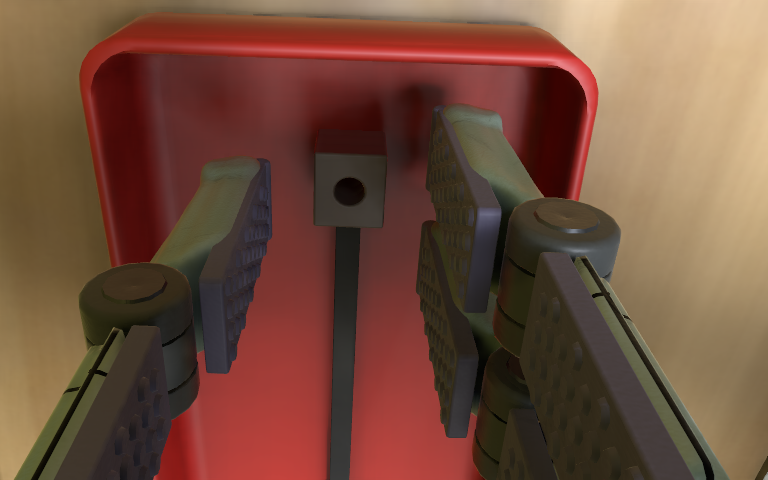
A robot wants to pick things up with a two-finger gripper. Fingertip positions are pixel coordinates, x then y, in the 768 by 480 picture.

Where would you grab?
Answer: [[265, 167], [430, 169]]

